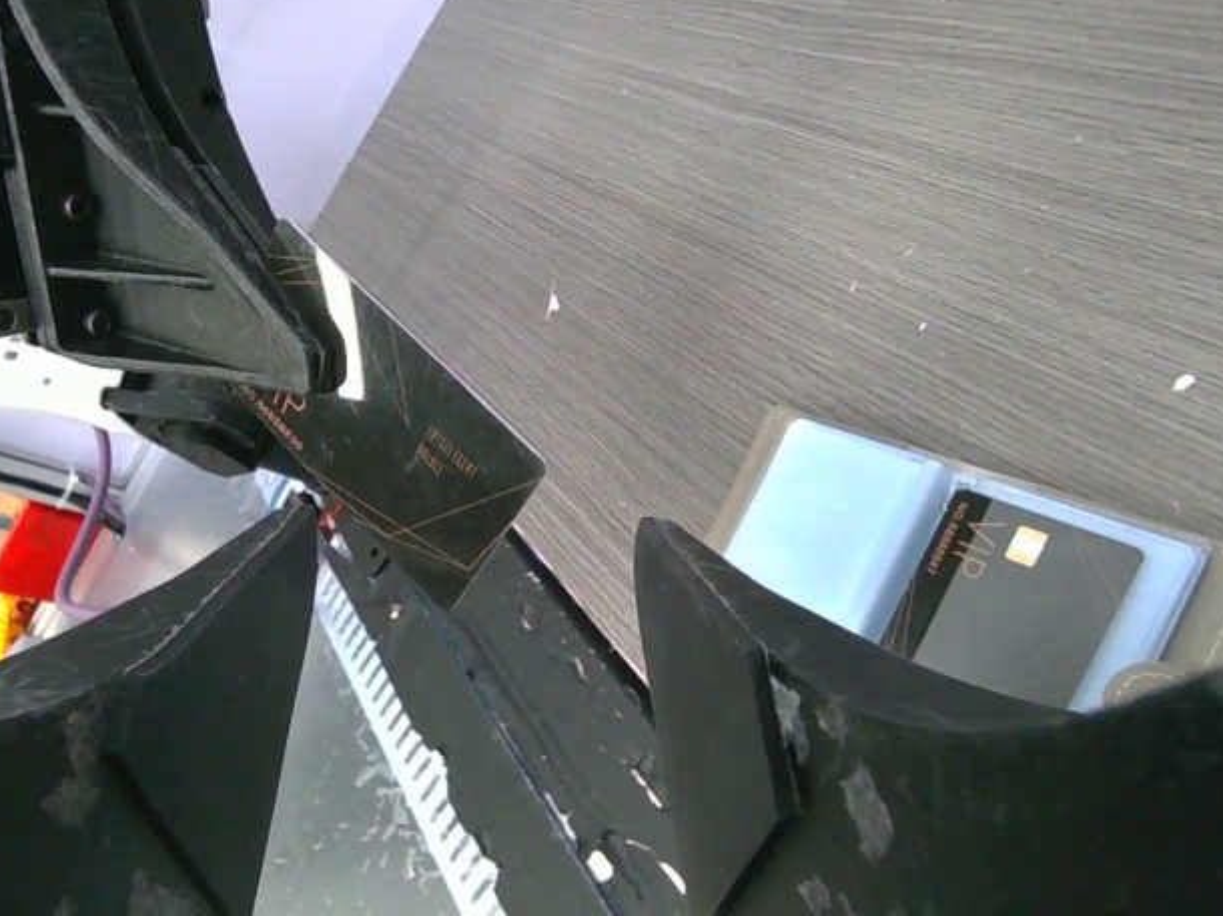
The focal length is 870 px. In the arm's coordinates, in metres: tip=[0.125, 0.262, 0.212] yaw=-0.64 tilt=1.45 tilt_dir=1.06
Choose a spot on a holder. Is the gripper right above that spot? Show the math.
Holder: at (863, 526)
Going straight down, the gripper lands at: (930, 708)
Error right in the image: about -0.004 m
Error up in the image: about 0.059 m
Image right, in the arm's axes = (cos(yaw), sin(yaw)) = (cos(-0.64), sin(-0.64)) = (0.802, -0.597)
Image up, in the arm's axes = (-sin(yaw), cos(yaw)) = (0.597, 0.802)
Move = error right * image right + error up * image up = -0.004 * (0.802, -0.597) + 0.059 * (0.597, 0.802) = (0.032, 0.050) m
Target = tip + move = (0.125, 0.262) + (0.032, 0.050) = (0.157, 0.312) m
Length of the move = sqrt(0.032^2 + 0.050^2) = 0.059 m
Lined up (within 0.02 m)? 0.059 >= 0.02, so no
